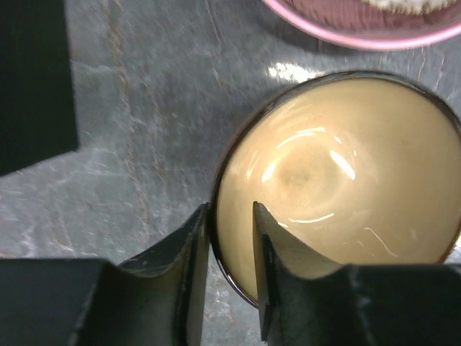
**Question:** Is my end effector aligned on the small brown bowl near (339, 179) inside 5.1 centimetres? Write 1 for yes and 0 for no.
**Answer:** 0

